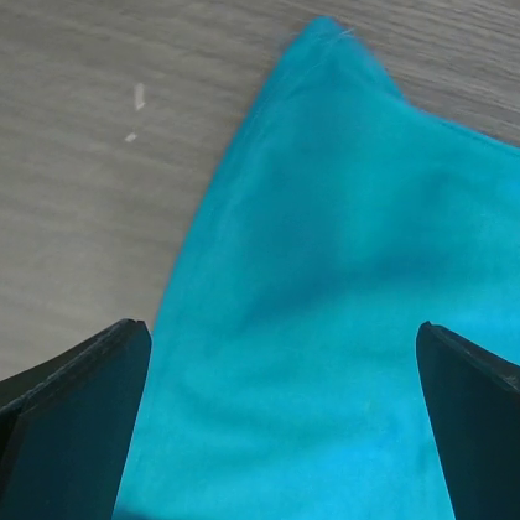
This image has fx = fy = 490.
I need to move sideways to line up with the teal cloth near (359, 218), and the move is 3.3 centimetres right.
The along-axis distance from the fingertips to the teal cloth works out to 7.3 centimetres.
